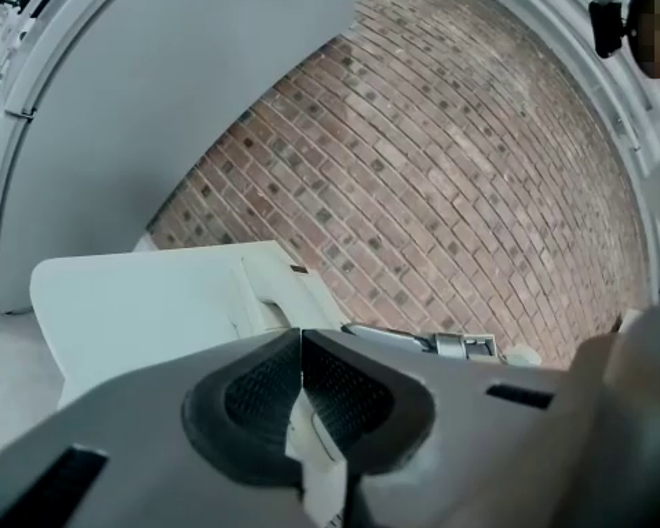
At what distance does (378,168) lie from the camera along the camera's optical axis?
60.9 cm

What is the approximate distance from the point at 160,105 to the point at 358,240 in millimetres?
641

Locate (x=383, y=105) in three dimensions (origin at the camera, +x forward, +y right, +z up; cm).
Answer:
(57.1, 19.8, 51.3)

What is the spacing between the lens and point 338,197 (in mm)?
623

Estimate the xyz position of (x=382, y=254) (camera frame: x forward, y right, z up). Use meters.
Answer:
(0.653, 0.163, 0.028)

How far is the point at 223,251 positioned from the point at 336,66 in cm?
73.7

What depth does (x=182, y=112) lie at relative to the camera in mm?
339

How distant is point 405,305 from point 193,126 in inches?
32.68

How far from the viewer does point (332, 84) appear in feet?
1.82

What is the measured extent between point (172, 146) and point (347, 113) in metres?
0.55

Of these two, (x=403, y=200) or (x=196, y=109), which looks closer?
(x=196, y=109)

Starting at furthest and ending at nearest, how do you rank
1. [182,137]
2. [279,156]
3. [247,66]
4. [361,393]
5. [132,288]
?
[279,156] → [182,137] → [247,66] → [132,288] → [361,393]

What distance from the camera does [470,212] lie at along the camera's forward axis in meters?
0.63

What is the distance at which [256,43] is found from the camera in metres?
0.31

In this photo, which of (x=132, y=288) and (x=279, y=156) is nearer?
(x=132, y=288)

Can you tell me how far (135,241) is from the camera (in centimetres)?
57.4

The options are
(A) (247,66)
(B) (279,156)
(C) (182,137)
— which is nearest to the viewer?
(A) (247,66)

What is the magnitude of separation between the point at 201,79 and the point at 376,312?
2.671 feet

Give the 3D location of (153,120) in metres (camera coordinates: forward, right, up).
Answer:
(0.294, -0.390, 0.314)

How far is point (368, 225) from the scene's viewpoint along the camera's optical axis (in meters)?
0.64

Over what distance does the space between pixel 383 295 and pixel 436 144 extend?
1.717 ft

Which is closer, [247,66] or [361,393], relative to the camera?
[361,393]

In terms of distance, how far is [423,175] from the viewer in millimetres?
612
